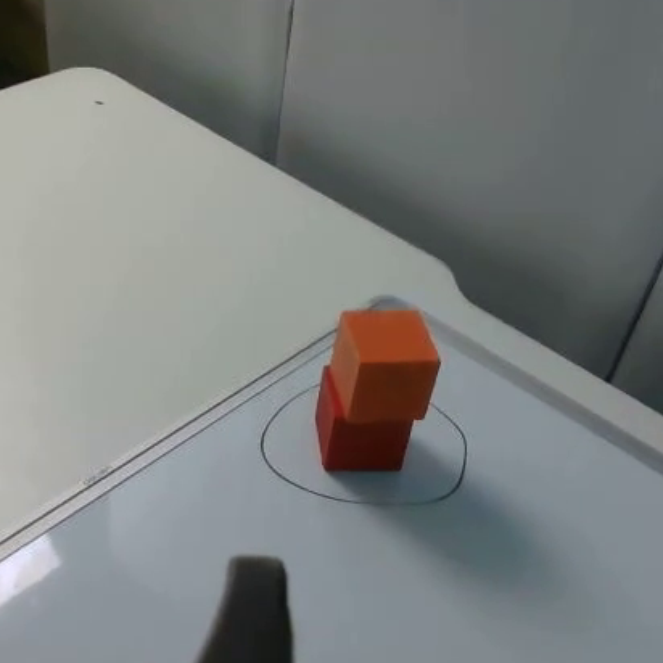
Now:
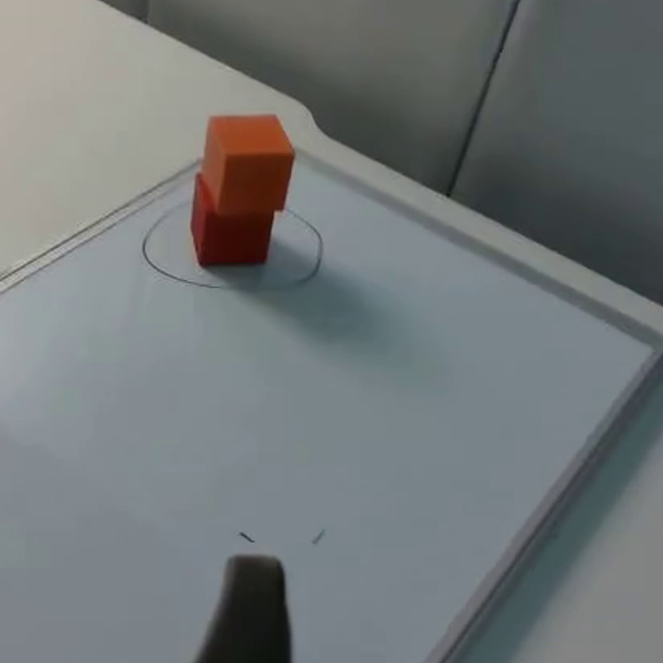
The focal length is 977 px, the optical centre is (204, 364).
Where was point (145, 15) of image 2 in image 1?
[273, 154]
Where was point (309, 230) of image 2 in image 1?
[453, 430]
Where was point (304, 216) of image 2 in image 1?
[448, 412]
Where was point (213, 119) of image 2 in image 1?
[346, 315]
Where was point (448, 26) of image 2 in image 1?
[618, 195]
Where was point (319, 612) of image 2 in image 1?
out of view
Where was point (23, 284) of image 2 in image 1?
[125, 485]
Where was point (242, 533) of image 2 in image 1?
out of view
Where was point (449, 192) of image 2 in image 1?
[610, 375]
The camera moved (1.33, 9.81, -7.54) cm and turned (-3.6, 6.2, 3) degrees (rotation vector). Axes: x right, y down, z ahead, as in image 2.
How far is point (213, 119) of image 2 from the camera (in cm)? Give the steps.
Match in image 1: (346, 315)
Lens distortion: small
Without the rotation = (346, 315) rotated by (3.6, -6.2, -3) degrees = (235, 249)
Shift in y = 249 - 119 = 130 px
Pixels from centre = 249 - 364 = -115 px
Depth = (focal length * move down - pixels from centre * move ahead) / shift = (977 * 9.81 - (-115) * (-7.54)) / 130 = (9584.37 - 867.1) / 130 = 8717.27 / 130 = 67.1 cm
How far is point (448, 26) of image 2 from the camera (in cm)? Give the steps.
Match in image 1: (618, 195)
Lens distortion: small
Without the rotation = (618, 195) rotated by (3.6, -6.2, -3) degrees = (492, 120)
Shift in y = 120 - 26 = 94 px
Pixels from centre = 120 - 364 = -244 px
Depth = (focal length * move down - pixels from centre * move ahead) / shift = (977 * 9.81 - (-244) * (-7.54)) / 94 = (9584.37 - 1839.76) / 94 = 7744.61 / 94 = 82.4 cm
